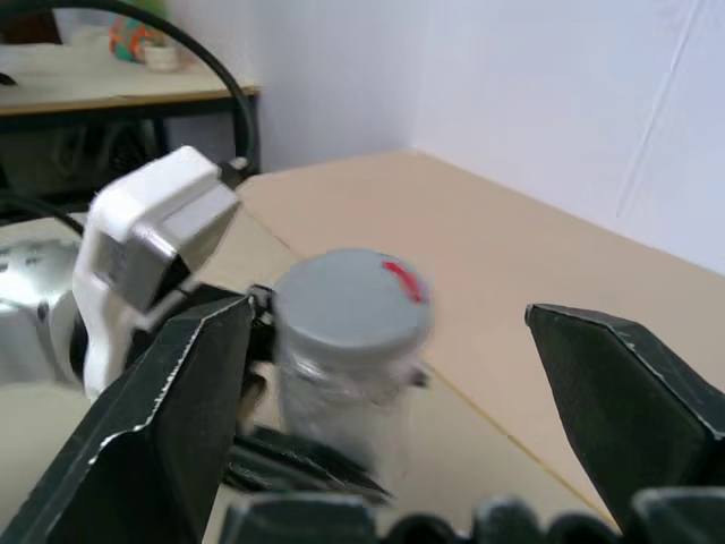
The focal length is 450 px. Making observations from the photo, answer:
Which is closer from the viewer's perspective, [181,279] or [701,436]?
[701,436]

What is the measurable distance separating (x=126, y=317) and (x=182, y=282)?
0.078ft

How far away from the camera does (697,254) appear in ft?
1.853

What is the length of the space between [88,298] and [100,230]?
0.103ft

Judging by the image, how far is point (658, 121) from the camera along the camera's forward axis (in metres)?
0.560

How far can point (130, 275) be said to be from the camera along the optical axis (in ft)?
0.437

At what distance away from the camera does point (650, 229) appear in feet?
1.970

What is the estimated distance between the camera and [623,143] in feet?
1.964

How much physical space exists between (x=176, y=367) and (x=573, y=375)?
0.229ft

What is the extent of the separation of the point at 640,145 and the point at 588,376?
634mm

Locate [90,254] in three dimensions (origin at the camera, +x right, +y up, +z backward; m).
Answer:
(-0.080, 0.006, -0.135)

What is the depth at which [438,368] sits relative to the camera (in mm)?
375

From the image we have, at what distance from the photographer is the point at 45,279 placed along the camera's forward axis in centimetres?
18.4

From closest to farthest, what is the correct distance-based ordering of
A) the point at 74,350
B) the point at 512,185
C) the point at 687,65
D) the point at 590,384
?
the point at 590,384 → the point at 74,350 → the point at 687,65 → the point at 512,185

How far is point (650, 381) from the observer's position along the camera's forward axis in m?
0.065

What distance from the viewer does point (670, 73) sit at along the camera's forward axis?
538 mm

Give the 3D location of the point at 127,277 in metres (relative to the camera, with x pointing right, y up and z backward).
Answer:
(-0.068, -0.001, -0.134)

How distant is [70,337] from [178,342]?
0.486 feet

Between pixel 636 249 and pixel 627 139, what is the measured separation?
14.8 centimetres

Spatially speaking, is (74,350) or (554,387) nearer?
(554,387)

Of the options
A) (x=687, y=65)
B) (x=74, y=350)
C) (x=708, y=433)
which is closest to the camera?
(x=708, y=433)

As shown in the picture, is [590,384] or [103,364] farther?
[103,364]

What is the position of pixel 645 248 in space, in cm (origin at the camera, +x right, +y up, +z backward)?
(39.4, 3.5, -60.1)
